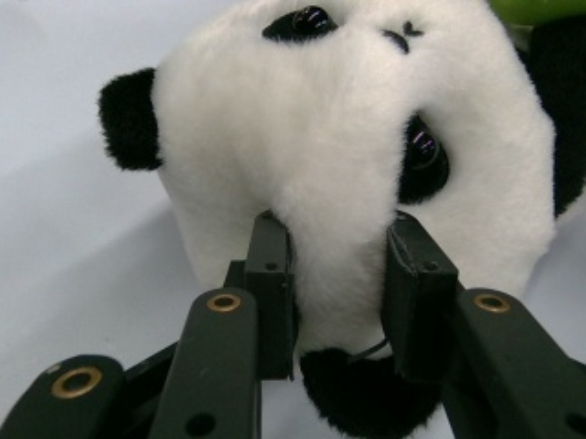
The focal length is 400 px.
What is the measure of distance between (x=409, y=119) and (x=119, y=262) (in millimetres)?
122

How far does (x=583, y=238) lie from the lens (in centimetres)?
24.4

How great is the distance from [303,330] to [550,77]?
11.0cm

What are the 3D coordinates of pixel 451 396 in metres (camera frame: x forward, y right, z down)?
(0.074, 0.030, 0.033)

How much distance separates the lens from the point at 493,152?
0.111 meters

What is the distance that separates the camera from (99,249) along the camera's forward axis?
0.160 m

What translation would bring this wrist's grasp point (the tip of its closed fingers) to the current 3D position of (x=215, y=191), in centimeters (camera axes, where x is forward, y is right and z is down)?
(0.8, -3.5, -1.6)

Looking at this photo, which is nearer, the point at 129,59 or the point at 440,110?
the point at 440,110

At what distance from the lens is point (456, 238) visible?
0.100 metres

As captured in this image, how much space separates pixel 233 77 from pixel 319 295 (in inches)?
2.55

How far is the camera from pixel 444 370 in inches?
3.04

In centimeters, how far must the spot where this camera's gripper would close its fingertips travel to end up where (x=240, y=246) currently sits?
3.1

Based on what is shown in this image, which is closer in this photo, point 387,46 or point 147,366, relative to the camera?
point 147,366

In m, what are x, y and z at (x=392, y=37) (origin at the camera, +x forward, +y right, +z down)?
(0.103, 0.026, -0.048)

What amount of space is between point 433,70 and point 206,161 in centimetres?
7.0

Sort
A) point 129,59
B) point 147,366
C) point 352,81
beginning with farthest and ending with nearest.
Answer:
1. point 129,59
2. point 352,81
3. point 147,366

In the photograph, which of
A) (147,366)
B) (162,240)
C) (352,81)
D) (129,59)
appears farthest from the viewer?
(129,59)

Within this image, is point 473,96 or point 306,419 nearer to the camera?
point 473,96

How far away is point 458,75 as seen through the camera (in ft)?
0.345

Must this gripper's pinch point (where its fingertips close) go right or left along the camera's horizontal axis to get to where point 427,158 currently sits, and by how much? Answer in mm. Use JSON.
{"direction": "right", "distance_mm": 28}

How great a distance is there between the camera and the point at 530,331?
6.2cm

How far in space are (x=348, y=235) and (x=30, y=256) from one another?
0.129m

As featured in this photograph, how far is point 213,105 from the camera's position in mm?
115

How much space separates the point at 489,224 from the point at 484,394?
0.051 m

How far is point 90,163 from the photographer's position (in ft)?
0.603

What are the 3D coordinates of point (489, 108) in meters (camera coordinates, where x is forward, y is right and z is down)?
(0.107, 0.054, -0.030)

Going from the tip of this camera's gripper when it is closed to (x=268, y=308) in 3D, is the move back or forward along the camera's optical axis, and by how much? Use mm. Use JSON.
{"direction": "back", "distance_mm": 37}
